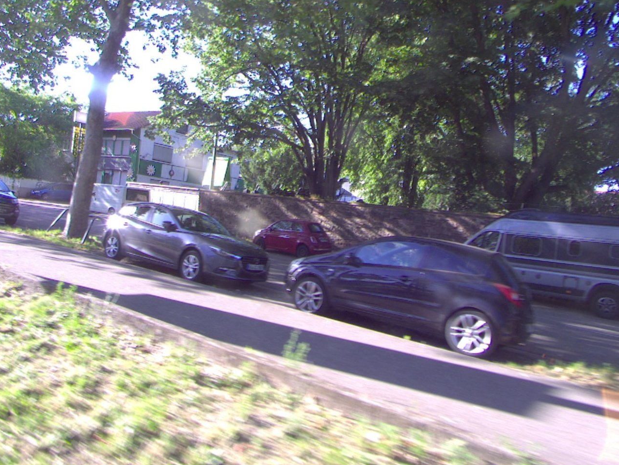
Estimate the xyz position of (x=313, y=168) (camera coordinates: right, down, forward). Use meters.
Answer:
(0.19, -3.14, 24.16)

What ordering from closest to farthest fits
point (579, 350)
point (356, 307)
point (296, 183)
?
point (356, 307) → point (579, 350) → point (296, 183)

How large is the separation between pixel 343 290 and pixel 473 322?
1890mm

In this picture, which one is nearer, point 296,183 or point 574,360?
point 574,360

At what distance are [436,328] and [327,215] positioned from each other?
15111 mm

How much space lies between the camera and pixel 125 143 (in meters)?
42.2

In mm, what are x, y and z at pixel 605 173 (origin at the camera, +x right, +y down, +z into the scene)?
(11612, -2237, 18823)

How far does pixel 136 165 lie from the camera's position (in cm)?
4133

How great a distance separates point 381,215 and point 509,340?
46.1 ft

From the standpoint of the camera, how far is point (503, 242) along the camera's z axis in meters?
14.6

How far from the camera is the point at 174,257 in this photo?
9704mm

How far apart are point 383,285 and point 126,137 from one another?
4018cm

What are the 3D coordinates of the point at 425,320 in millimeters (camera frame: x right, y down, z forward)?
(1590, 1163, 6588)

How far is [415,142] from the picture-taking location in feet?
103

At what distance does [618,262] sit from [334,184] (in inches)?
532

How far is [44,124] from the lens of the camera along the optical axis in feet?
142

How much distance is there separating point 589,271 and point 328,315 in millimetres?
9136

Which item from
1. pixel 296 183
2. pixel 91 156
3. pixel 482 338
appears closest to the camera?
pixel 482 338

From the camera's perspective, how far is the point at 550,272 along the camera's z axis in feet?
45.7

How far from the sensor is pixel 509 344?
6.04m

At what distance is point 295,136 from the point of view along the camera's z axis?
24.3 m

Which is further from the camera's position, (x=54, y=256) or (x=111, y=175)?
(x=111, y=175)

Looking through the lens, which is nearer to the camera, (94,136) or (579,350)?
(579,350)
